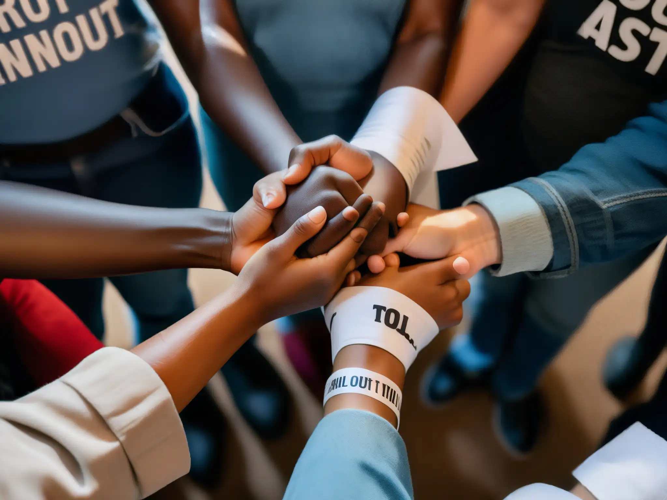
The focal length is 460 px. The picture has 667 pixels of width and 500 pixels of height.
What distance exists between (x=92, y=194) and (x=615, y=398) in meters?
1.17

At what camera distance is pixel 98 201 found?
25.8 inches

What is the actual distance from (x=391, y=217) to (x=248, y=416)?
2.06 feet

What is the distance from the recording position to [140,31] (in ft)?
2.28

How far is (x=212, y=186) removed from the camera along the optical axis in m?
1.36

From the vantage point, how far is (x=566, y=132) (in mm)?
716

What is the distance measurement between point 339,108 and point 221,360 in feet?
1.62

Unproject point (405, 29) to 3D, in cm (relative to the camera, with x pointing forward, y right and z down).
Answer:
(76, 12, -36)

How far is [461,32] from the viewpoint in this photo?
0.74 metres

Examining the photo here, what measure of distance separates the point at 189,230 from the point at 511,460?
0.81 meters

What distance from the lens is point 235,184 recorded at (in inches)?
35.9

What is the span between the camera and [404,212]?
688 mm

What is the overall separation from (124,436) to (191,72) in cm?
57

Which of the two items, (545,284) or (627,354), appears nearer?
(545,284)

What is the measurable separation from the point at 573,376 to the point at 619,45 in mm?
772

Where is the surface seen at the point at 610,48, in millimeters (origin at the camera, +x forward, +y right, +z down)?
(628, 377, -275)

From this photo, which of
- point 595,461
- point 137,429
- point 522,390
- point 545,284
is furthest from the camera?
point 522,390

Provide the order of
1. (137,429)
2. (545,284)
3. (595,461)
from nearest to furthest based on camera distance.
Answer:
(137,429)
(595,461)
(545,284)

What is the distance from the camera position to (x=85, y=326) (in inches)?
28.3

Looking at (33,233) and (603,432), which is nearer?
(33,233)

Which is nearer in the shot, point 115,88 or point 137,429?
point 137,429

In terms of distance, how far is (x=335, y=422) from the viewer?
0.51 metres

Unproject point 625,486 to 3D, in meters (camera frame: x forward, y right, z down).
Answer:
(0.54, 0.34, 0.28)
